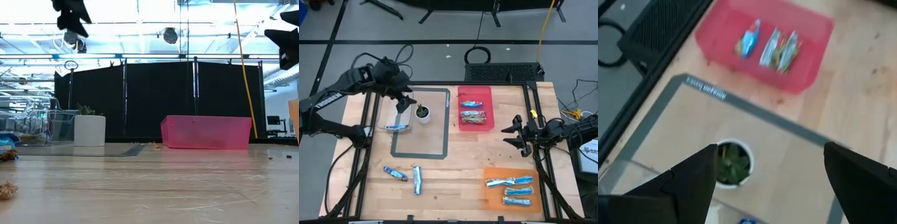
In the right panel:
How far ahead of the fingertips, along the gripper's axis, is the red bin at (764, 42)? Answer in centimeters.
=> About 41.1 cm.
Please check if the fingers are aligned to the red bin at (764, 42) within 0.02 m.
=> No.
